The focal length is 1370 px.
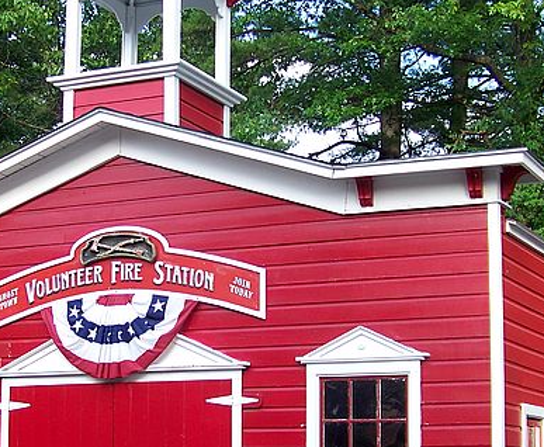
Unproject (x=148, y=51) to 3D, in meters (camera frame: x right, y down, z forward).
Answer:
(-2.37, -3.30, 26.45)

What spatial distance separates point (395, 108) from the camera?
87.7 ft

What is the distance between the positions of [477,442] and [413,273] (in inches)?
58.3

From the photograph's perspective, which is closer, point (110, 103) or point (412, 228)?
point (412, 228)

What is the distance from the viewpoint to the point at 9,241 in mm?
13194

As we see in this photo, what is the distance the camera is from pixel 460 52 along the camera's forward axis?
25.7 metres

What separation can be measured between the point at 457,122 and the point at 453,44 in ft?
8.25

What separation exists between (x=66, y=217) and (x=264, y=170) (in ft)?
6.95

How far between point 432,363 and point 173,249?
104 inches

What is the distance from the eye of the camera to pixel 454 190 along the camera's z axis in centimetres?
1137

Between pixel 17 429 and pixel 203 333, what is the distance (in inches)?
83.3

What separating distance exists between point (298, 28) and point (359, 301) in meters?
16.5

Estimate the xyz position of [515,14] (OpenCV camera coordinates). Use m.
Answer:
(3.73, -3.20, 21.29)

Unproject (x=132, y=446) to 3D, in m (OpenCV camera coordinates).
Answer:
(-1.25, 2.00, 12.26)

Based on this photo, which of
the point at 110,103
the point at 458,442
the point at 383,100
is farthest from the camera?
the point at 383,100

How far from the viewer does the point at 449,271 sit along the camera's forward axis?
1129cm

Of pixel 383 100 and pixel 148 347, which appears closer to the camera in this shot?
pixel 148 347

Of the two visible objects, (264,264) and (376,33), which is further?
(376,33)

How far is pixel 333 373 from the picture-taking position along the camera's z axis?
1155cm

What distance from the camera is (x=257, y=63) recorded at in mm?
27254

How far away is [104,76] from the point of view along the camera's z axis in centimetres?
1372

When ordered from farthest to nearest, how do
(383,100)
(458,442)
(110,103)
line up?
1. (383,100)
2. (110,103)
3. (458,442)

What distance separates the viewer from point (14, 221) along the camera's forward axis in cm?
1321
